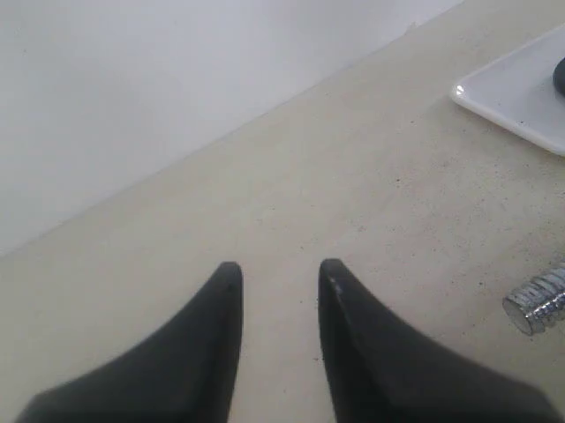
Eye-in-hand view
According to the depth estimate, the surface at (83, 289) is 48cm from the camera.
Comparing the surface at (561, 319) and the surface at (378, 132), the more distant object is the surface at (378, 132).
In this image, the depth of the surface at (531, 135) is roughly 37cm.
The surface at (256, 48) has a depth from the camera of 61cm.
